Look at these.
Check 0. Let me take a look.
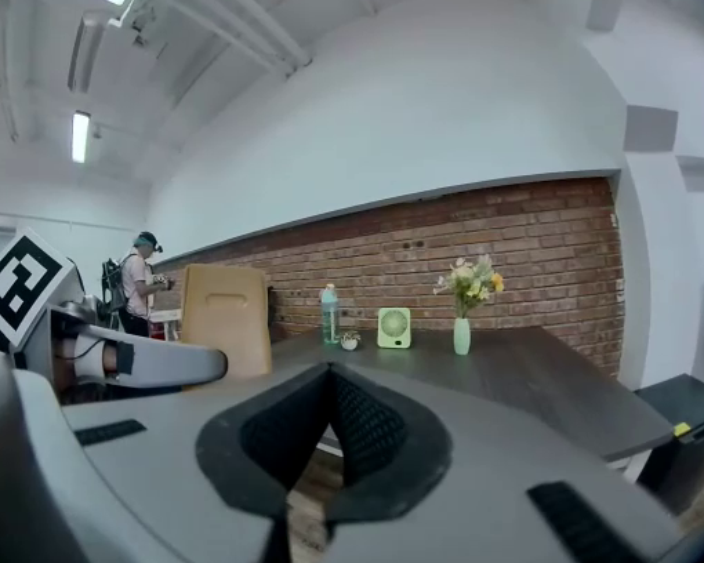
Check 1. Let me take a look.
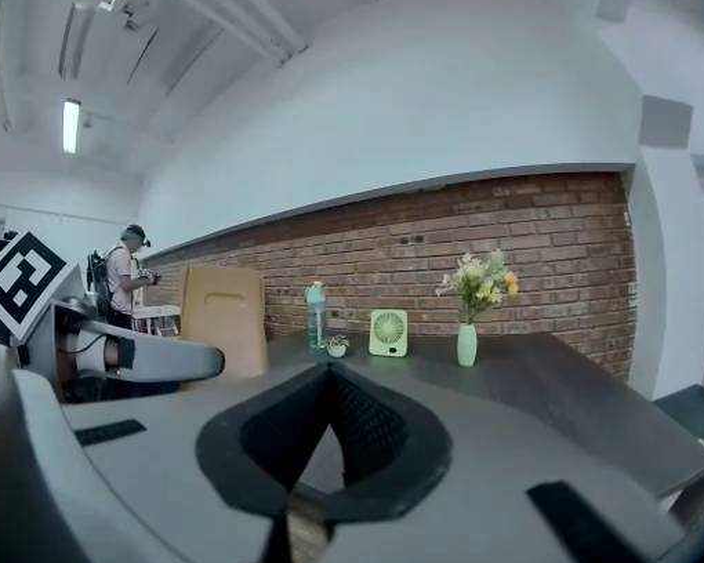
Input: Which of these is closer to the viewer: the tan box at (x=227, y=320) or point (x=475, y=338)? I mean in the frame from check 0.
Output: The tan box at (x=227, y=320).
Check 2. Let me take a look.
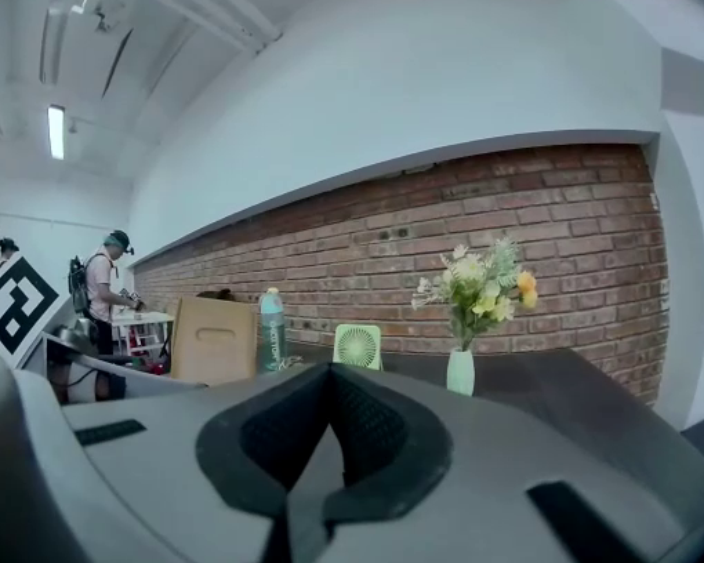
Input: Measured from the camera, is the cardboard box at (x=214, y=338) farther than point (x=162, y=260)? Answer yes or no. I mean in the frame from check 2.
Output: No.
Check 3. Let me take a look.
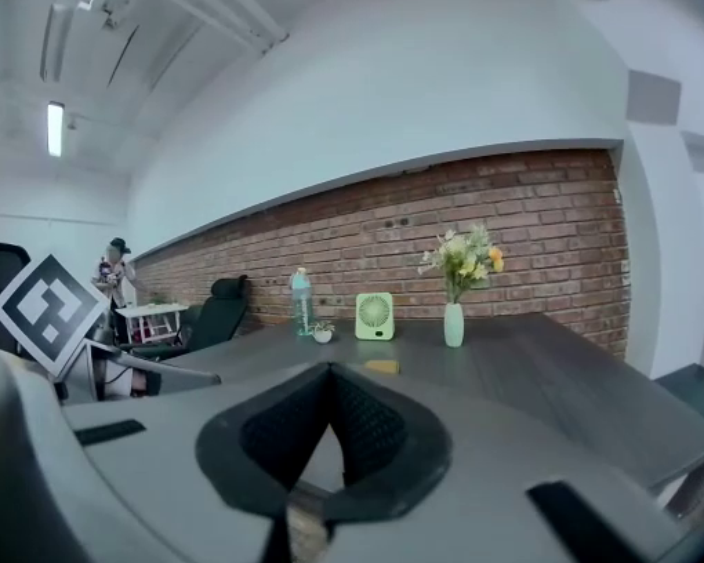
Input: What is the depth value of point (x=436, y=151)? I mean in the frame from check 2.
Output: 568 mm.
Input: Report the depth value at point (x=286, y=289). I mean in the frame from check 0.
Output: 1418 mm.
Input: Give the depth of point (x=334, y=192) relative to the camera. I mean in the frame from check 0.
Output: 1082 mm.
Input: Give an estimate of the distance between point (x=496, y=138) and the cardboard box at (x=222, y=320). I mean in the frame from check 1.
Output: 1043 mm.
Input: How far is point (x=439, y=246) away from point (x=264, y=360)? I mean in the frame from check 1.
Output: 883 mm.
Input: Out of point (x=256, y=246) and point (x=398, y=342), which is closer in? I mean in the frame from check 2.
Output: Point (x=398, y=342).
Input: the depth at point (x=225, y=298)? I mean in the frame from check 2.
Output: 1102 mm.
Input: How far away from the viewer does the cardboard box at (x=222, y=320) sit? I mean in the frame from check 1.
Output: 172 mm.
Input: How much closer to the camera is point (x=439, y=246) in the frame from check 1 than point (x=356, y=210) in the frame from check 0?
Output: 197 mm.
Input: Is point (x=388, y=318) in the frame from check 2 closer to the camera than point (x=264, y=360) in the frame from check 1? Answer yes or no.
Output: No.
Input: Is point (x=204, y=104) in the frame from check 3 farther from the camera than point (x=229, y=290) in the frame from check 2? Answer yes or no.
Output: Yes.
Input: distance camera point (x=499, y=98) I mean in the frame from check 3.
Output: 565 mm.
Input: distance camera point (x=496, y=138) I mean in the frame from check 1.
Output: 643 mm.
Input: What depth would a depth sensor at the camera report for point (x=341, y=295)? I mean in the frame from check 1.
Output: 1094 mm.
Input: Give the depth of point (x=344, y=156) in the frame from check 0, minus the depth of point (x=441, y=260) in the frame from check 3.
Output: 522 mm.
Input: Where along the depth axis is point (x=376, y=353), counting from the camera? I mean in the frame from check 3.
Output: 599 mm.
